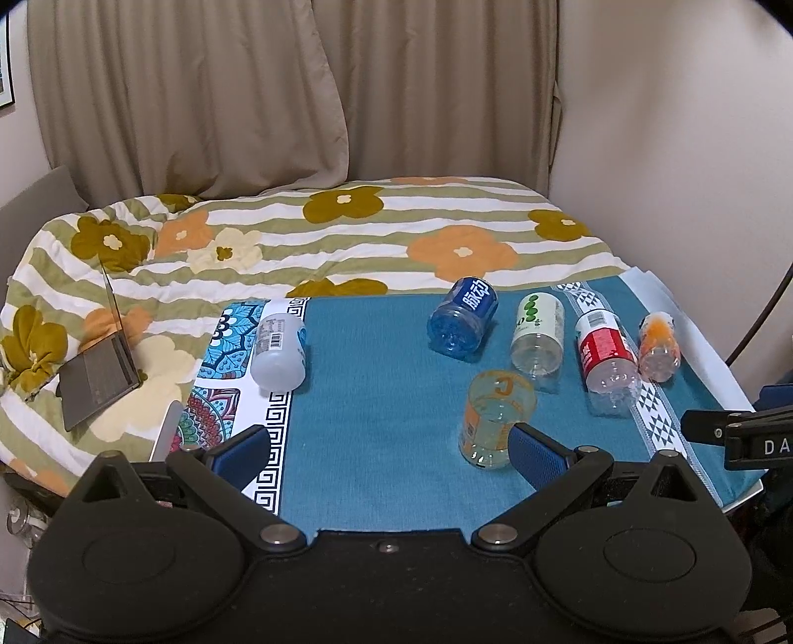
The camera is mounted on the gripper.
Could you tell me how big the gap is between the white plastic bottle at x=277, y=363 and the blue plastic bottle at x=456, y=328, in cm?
~13.6 centimetres

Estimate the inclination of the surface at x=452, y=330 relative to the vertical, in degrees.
~4°

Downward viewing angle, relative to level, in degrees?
~41°

